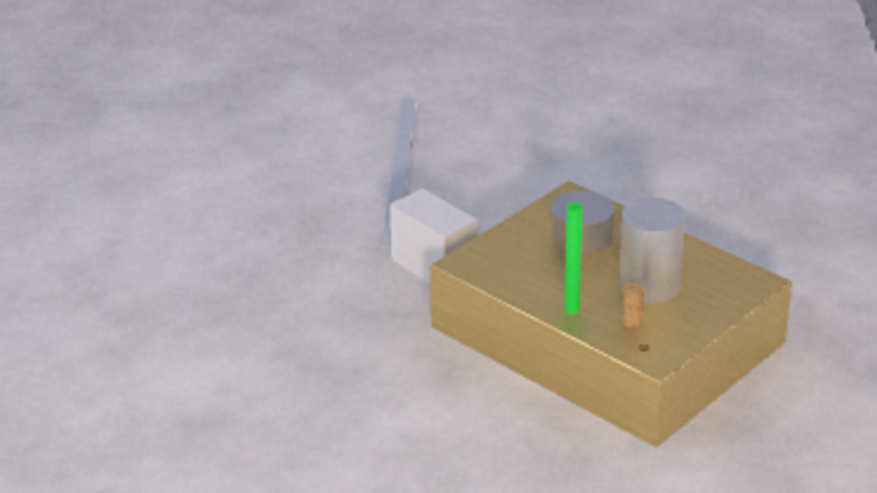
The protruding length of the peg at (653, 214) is 46 millimetres.
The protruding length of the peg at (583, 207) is 19 millimetres.
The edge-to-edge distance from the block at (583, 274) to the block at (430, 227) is 14 millimetres.
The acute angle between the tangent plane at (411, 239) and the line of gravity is 0°.
